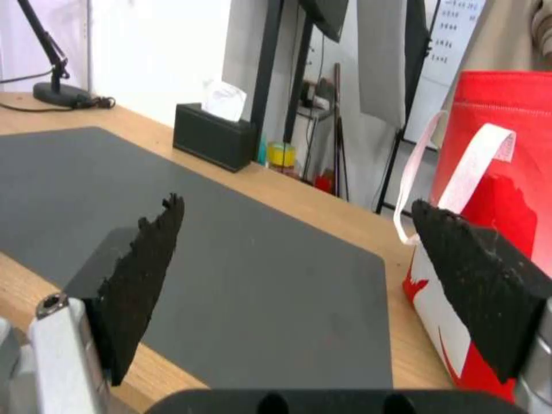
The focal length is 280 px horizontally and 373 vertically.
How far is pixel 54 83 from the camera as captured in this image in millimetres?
882

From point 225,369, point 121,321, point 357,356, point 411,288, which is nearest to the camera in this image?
point 121,321

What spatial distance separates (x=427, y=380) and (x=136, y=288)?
15.56 inches

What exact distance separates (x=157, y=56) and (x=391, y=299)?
3.007ft

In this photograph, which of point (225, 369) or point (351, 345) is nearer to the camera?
point (225, 369)

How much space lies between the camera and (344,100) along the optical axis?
3001 mm

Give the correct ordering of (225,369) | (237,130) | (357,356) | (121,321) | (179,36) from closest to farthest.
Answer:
(121,321) → (225,369) → (357,356) → (237,130) → (179,36)

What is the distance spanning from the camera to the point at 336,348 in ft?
1.200

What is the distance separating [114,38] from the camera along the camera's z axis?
101.0 centimetres

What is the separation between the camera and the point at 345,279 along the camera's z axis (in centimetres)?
49.1

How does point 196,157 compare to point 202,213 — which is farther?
point 196,157

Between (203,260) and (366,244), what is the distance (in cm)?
36.6

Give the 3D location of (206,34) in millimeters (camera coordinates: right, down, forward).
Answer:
(-215, -403, 869)

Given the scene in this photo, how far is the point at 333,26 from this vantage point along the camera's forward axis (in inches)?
54.85

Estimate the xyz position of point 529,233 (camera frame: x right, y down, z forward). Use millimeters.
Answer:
(225, 17, 245)

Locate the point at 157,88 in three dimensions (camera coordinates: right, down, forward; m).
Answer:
(-0.413, -0.313, 0.984)

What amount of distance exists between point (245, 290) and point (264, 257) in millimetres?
82

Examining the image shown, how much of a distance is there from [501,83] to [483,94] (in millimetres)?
17

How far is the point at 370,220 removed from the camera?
28.59 inches

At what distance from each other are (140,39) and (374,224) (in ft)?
2.937

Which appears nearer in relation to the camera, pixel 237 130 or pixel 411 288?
pixel 411 288

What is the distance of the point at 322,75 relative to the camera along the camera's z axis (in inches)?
117.83

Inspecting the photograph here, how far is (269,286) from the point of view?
0.425m
